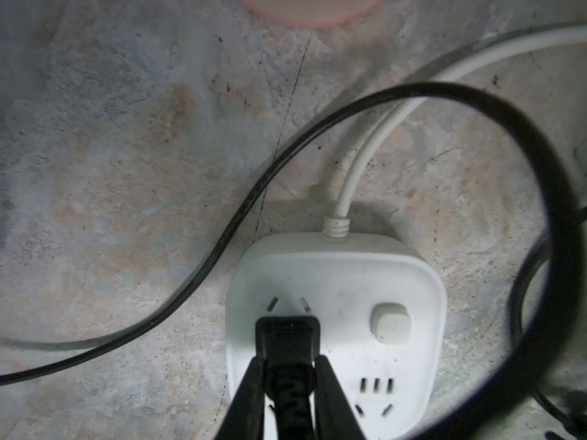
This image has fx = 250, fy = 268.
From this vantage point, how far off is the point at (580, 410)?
159 millimeters

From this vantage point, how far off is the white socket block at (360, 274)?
101 millimeters

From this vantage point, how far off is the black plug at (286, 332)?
96 millimeters

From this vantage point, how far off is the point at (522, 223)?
129 millimeters

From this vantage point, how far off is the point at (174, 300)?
132 millimeters

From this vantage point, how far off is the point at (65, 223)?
122 millimeters

